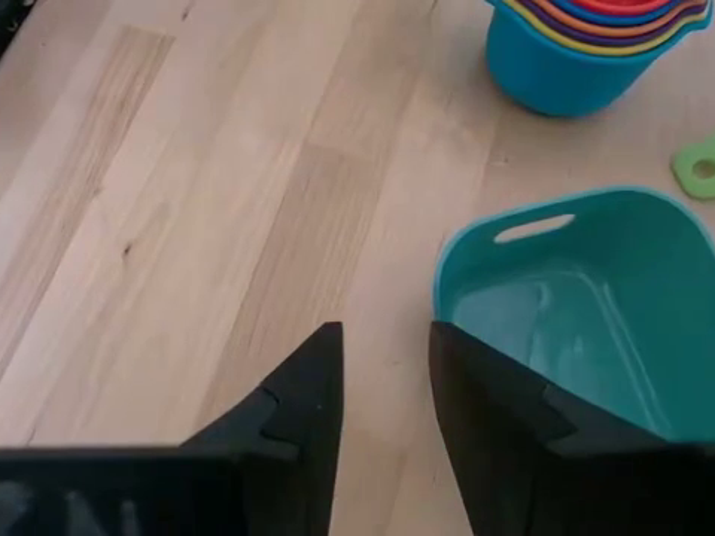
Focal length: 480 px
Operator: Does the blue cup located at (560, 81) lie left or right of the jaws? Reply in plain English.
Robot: Should be right.
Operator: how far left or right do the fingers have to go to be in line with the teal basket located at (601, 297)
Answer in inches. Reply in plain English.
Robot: Around 4.2 inches right.
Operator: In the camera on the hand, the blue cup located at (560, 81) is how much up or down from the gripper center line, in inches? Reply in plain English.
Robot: That's 2.3 inches up, gripper frame.
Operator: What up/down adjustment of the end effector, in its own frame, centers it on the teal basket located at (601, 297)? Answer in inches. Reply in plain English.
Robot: It's 1.4 inches down in the gripper's frame.
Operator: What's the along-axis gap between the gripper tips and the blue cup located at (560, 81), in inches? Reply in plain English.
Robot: Roughly 5.8 inches.
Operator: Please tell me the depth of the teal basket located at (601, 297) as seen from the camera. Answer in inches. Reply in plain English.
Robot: It's roughly 8.8 inches from the lens.
